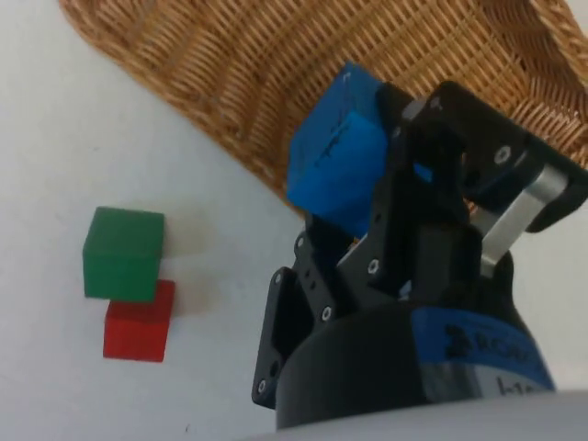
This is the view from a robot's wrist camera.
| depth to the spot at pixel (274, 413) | 62.7 cm |
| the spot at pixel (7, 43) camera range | 34.5 cm |
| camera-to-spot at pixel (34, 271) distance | 46.7 cm |
